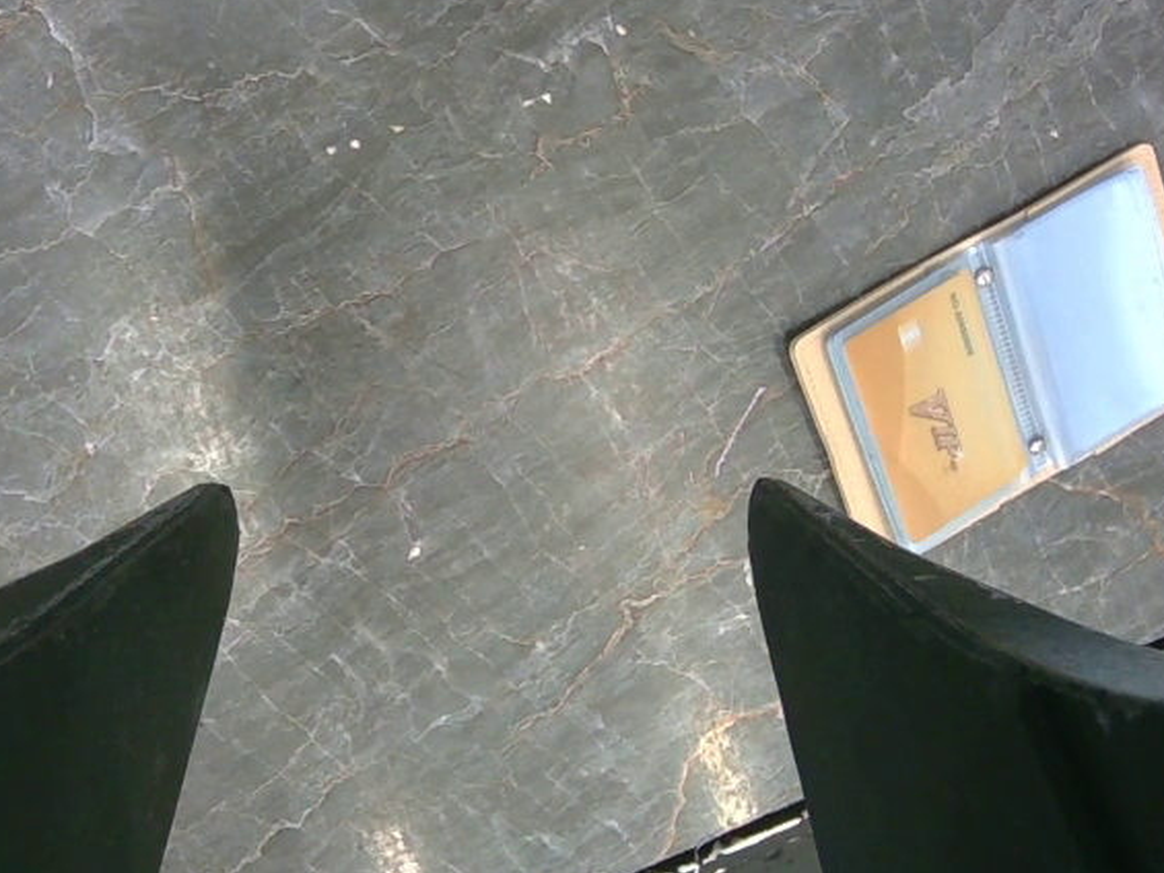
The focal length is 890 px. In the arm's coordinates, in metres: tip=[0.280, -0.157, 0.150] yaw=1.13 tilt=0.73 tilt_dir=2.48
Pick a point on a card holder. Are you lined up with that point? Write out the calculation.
Card holder: pixel (1016, 353)
Going straight down, the gripper lands at: (407, 370)
Offset right in the image ≈ 0.221 m
Offset up in the image ≈ 0.000 m
Image right, in the arm's axes = (cos(yaw), sin(yaw)) = (cos(1.13), sin(1.13)) = (0.427, 0.904)
Image up, in the arm's axes = (-sin(yaw), cos(yaw)) = (-0.904, 0.427)
Move = offset right * image right + offset up * image up = 0.221 * (0.427, 0.904) + 0.000 * (-0.904, 0.427) = (0.094, 0.200) m
Target = tip + move = (0.280, -0.157) + (0.094, 0.200) = (0.374, 0.043) m
Length of the move = sqrt(0.094^2 + 0.200^2) = 0.221 m
Lined up (within 0.02 m)? 0.221 >= 0.02, so no
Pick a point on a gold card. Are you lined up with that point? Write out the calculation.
Gold card: pixel (926, 373)
Going straight down, the gripper lands at: (407, 370)
Offset right in the image ≈ 0.183 m
Offset up in the image ≈ -0.006 m
Image right, in the arm's axes = (cos(yaw), sin(yaw)) = (cos(1.13), sin(1.13)) = (0.427, 0.904)
Image up, in the arm's axes = (-sin(yaw), cos(yaw)) = (-0.904, 0.427)
Move = offset right * image right + offset up * image up = 0.183 * (0.427, 0.904) + (-0.006) * (-0.904, 0.427) = (0.084, 0.163) m
Target = tip + move = (0.280, -0.157) + (0.084, 0.163) = (0.364, 0.006) m
Length of the move = sqrt(0.084^2 + 0.163^2) = 0.183 m
Lined up (within 0.02 m)? 0.183 >= 0.02, so no
